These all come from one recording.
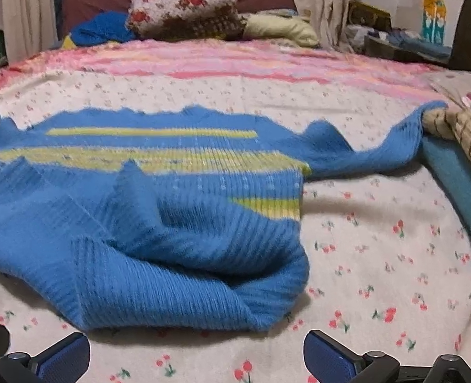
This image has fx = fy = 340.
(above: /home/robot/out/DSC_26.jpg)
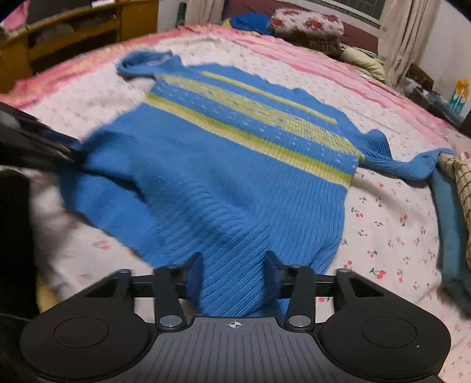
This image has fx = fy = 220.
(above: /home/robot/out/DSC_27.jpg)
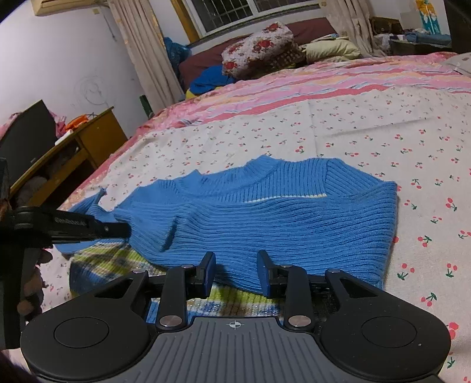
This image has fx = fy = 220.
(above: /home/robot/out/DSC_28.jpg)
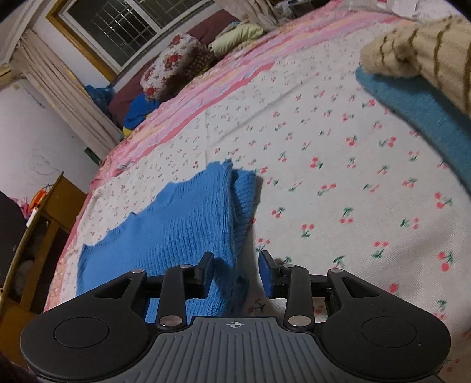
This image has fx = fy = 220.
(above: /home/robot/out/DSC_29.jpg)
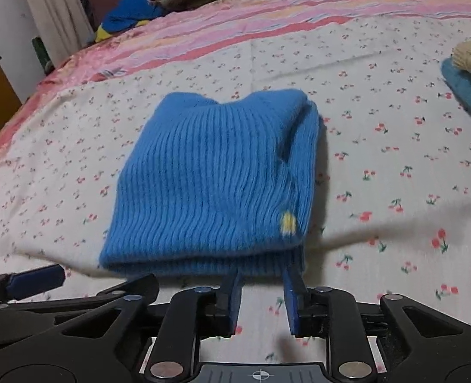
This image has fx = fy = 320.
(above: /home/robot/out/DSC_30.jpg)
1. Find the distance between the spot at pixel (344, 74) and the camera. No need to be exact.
41 centimetres.
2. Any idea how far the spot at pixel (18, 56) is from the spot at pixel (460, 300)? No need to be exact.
267 centimetres.
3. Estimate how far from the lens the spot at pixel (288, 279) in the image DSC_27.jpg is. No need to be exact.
9 centimetres.
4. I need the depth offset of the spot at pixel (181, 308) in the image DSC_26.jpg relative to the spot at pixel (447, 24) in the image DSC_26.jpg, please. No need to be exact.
-132 centimetres.
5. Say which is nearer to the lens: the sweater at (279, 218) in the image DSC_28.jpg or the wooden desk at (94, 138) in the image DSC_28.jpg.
The sweater.
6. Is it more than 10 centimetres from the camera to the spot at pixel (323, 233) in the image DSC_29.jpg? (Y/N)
Y.
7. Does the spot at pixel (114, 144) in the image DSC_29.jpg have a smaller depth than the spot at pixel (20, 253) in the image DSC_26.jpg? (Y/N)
N.
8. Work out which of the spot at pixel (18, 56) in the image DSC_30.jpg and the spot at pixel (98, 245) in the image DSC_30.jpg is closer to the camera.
The spot at pixel (98, 245) in the image DSC_30.jpg.
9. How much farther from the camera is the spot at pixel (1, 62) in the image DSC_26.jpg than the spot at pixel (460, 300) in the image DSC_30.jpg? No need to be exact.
180 centimetres.
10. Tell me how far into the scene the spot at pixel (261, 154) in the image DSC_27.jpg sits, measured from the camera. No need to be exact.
27 centimetres.
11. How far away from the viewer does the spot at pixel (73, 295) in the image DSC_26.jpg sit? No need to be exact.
20 centimetres.
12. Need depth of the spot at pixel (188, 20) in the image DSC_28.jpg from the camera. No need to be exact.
171 centimetres.
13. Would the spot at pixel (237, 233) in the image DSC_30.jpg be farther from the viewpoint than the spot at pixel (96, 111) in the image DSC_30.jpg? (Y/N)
N.
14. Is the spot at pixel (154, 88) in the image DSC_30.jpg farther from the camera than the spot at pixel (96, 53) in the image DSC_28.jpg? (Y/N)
N.
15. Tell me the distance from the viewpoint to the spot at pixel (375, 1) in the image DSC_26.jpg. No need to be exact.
199 centimetres.
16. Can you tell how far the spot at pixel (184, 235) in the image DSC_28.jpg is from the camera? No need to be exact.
21 centimetres.
